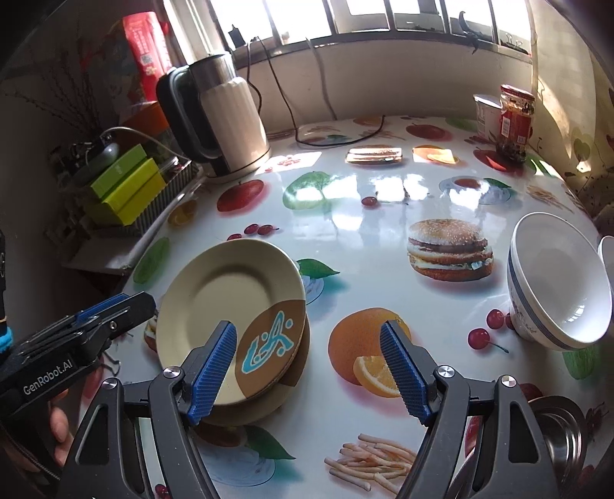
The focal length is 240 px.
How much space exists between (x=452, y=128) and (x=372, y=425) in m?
0.533

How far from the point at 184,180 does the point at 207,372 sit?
20.34 inches

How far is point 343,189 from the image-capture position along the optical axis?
30.0cm

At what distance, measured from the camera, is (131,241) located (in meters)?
0.389

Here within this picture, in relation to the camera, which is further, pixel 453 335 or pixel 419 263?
pixel 419 263

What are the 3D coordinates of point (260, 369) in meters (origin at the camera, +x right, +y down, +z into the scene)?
(-0.032, 0.075, 0.149)

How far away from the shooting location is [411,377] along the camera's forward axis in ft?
0.243

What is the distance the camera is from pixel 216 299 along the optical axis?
200 millimetres

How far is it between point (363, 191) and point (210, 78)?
30.8 cm

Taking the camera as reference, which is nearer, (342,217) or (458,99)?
(342,217)

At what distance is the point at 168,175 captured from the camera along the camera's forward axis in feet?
1.529

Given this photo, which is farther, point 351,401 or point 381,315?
point 381,315

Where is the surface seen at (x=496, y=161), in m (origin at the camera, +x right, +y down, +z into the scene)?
(0.322, -0.169, 0.276)

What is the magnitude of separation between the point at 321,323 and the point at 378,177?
218mm

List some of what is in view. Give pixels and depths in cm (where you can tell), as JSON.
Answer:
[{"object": "cream plate", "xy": [226, 307], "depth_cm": 19.4}, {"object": "glossy table", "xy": [365, 200], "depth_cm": 27.7}, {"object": "barred window", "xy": [345, 15]}, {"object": "pale wall", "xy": [383, 77], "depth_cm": 41.2}]

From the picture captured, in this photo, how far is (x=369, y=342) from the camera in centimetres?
17.1

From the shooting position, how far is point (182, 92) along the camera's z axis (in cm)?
25.6

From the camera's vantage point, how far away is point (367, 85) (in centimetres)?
44.1
